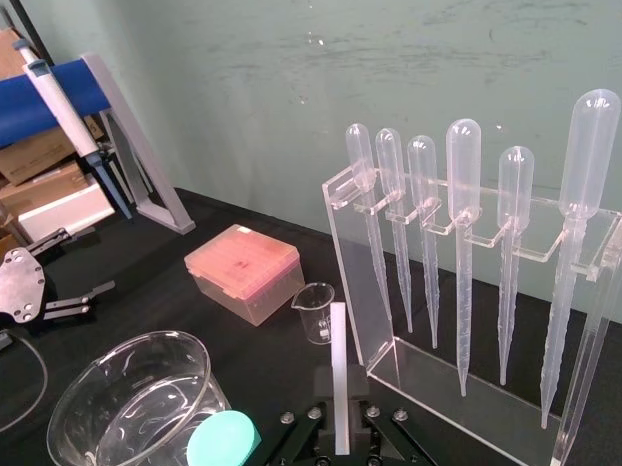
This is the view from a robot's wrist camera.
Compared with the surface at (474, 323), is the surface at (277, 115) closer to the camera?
No
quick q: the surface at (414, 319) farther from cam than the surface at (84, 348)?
No
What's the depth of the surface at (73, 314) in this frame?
About 329 mm
